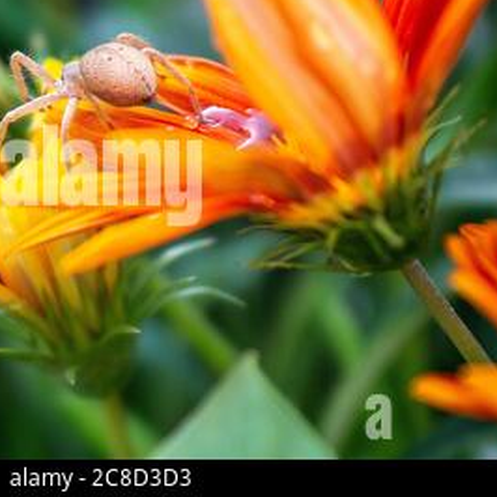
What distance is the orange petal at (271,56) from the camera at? Along the camera's viewing axis, the orange petal at (271,56) is 17.6 centimetres out.
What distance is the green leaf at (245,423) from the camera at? Along the camera's viewing axis, the green leaf at (245,423) is 20.7 centimetres out.
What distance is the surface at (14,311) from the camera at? Along the camera's viewing axis, the surface at (14,311) is 21.4 centimetres out.
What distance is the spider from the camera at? Along the camera's viewing axis, the spider is 19.7 centimetres out.
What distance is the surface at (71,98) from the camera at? Along the camera's viewing axis, the surface at (71,98) is 20.0 centimetres out.
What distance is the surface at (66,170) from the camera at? Along the camera's viewing axis, the surface at (66,170) is 18.9 centimetres out.
